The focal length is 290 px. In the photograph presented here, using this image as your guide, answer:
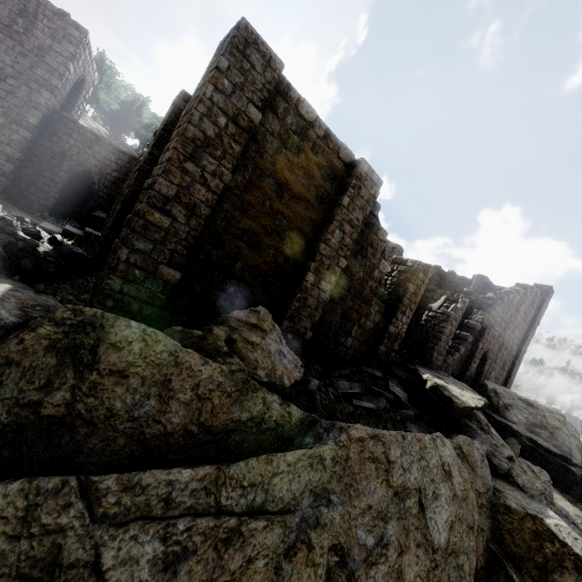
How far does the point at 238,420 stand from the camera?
5.52m

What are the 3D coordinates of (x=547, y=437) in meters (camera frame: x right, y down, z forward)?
(14.79, 8.45, 16.75)

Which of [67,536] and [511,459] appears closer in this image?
[67,536]

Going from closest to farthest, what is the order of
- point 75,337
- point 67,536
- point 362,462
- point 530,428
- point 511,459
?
point 67,536 < point 75,337 < point 362,462 < point 511,459 < point 530,428

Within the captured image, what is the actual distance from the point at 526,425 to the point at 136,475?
68.9ft

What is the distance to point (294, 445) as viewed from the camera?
568cm

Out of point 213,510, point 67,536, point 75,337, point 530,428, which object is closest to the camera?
point 67,536

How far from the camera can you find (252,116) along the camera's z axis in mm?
6977

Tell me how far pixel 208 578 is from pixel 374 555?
3.05 metres

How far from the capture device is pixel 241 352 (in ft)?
19.6

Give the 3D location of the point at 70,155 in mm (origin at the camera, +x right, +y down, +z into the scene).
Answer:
(-13617, -8339, 17969)

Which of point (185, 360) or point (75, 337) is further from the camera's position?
point (185, 360)

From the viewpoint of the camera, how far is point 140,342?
190 inches

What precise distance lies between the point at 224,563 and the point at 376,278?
9.63 m

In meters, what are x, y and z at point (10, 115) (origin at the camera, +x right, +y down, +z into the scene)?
(-15.09, -9.46, 15.65)

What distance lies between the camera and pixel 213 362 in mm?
5496

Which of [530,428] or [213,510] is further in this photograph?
[530,428]

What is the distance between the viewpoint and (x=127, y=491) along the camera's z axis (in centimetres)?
388

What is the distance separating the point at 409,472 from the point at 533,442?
13829mm

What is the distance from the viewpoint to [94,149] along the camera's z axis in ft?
60.5

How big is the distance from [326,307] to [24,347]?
7911 mm

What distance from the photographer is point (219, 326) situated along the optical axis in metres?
5.86

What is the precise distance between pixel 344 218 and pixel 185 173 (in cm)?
495
